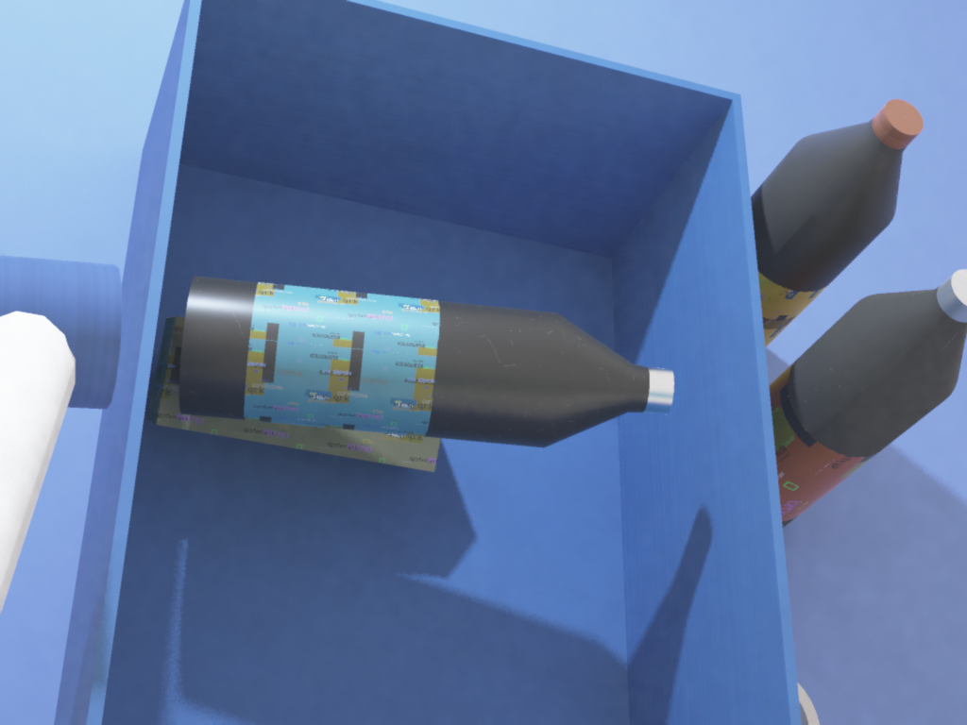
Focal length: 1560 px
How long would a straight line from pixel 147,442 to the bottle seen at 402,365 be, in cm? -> 22.8 cm
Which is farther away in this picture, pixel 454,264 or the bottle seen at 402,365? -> pixel 454,264
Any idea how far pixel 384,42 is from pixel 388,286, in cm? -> 20.9 cm
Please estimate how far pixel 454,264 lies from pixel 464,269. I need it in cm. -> 0.8 cm
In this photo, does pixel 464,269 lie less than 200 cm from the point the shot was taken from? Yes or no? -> yes
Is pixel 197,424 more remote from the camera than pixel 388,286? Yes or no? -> no
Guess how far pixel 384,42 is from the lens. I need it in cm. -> 108.4 cm
